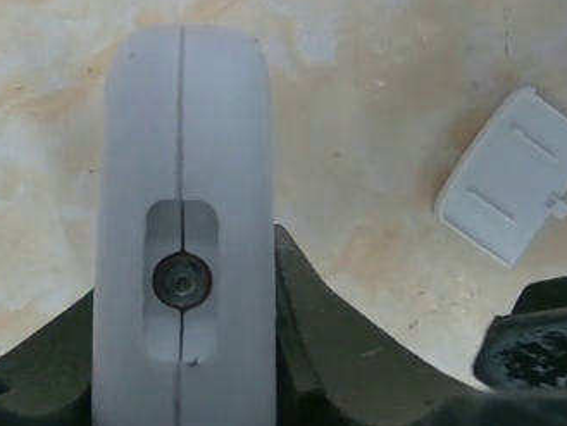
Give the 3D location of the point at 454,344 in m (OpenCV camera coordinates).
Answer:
(0.054, 0.042, 0.251)

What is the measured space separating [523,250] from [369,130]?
6.4cm

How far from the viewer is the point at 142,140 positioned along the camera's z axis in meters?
0.066

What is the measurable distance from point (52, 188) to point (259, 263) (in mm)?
168

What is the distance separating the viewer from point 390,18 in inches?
8.93

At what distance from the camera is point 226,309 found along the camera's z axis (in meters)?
0.065

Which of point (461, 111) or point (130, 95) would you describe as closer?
point (130, 95)

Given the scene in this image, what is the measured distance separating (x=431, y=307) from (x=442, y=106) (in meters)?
0.064

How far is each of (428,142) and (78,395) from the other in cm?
17.8

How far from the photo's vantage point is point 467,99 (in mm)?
236

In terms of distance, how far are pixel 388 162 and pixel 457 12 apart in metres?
0.051

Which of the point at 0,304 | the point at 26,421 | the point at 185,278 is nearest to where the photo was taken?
the point at 26,421

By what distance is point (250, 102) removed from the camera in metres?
0.070

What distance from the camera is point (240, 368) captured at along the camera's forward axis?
65 millimetres

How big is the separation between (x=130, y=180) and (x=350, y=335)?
4.6 cm

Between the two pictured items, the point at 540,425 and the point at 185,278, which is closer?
the point at 540,425

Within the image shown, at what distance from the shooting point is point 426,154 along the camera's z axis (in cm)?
23.7

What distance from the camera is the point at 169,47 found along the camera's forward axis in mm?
69

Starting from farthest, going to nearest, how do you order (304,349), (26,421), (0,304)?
(0,304) > (304,349) > (26,421)

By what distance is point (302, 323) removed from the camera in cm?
10.5

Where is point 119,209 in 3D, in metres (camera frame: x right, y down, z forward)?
(-0.015, 0.000, 0.065)

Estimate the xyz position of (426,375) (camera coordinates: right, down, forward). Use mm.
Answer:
(16, 19, 90)

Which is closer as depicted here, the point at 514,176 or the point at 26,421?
the point at 26,421
